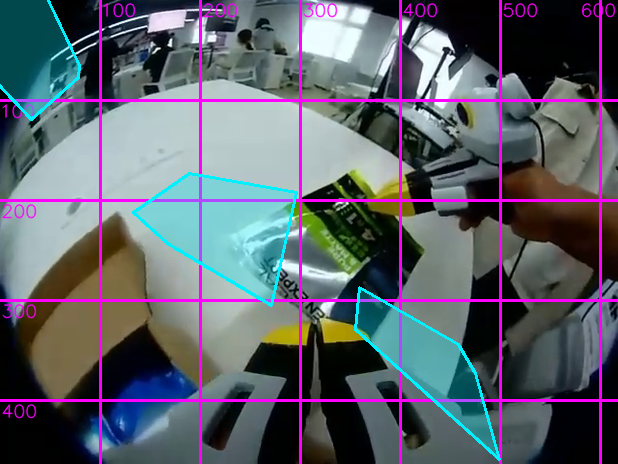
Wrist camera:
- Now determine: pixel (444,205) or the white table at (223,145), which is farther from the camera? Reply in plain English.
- Probably the white table at (223,145).
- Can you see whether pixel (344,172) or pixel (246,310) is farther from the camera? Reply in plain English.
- pixel (344,172)
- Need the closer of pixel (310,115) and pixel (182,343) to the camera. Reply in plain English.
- Pixel (182,343) is closer.
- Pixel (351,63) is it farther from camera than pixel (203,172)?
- yes
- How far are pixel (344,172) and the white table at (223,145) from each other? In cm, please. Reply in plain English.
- Estimated: 24.2 cm.
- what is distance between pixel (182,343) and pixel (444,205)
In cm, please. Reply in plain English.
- It comes to 26.3 cm.
